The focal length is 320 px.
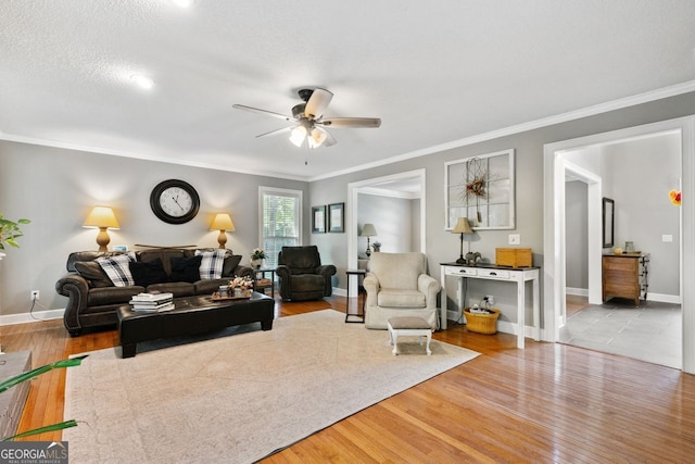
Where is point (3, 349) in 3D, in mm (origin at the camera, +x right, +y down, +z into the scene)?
(-3584, 1223, 3361)

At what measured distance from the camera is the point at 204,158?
5.50 m

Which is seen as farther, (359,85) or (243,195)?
(243,195)

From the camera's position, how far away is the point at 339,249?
6578 millimetres

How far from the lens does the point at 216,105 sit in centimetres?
334

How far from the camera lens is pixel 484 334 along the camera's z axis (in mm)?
3941

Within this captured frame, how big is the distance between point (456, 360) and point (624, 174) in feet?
18.9

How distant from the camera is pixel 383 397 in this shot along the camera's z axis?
240cm

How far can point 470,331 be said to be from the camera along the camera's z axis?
4066 millimetres

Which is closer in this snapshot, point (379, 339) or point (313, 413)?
point (313, 413)

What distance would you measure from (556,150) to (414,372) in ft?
9.45

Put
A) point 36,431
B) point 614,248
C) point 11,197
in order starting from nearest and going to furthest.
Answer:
point 36,431
point 11,197
point 614,248

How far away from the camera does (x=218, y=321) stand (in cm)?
367

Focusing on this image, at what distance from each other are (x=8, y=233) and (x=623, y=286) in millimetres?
8078

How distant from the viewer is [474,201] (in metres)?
4.36

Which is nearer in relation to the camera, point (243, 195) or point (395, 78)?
point (395, 78)

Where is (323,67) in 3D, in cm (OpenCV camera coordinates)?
(-20, -131, 258)

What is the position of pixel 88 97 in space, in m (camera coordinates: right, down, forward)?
(-2.50, -1.30, 3.12)

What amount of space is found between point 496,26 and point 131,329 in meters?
3.97

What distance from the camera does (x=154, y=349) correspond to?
338 centimetres

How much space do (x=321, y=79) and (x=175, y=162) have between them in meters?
3.92

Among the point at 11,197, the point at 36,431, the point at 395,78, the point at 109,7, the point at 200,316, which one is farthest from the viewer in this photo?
the point at 11,197

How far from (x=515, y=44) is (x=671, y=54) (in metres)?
1.25
